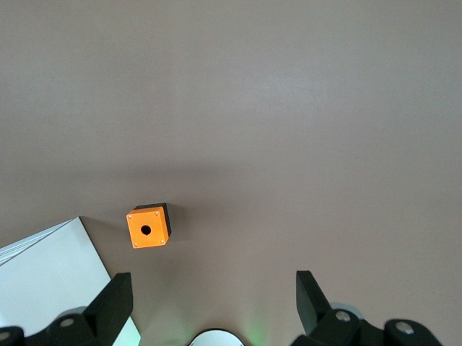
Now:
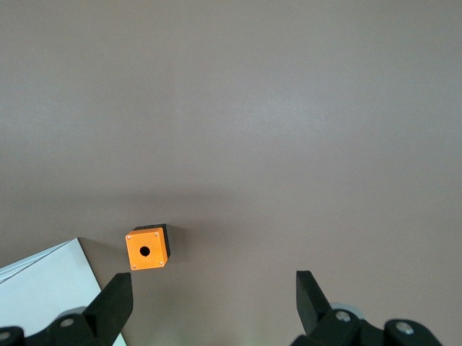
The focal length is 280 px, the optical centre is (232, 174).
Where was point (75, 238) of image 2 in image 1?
[77, 217]
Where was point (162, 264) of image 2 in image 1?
[163, 243]
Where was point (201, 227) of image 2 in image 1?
[201, 205]
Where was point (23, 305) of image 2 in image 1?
[29, 282]
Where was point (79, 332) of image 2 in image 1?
on the gripper
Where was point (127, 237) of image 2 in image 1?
[128, 216]
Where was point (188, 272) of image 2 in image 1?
[189, 250]
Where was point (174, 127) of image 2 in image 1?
[172, 105]
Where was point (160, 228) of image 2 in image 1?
[161, 208]
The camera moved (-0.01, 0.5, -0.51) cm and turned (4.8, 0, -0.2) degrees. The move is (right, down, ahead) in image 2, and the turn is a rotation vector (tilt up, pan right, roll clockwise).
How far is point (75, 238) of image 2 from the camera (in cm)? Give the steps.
In image 1: (77, 217)
Lens distortion: small
Without the rotation = (77, 217) rotated by (-4.8, 0, 0.2) degrees = (74, 241)
Disparity in y = 241 - 238 = 3 px, too small to triangulate
Depth ≈ 63.5 cm
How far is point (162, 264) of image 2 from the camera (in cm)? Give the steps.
In image 1: (163, 243)
Lens distortion: small
Without the rotation = (163, 243) rotated by (-4.8, 0, 0.2) degrees = (161, 268)
Disparity in y = 268 - 264 = 4 px, too small to triangulate
Depth ≈ 59.0 cm
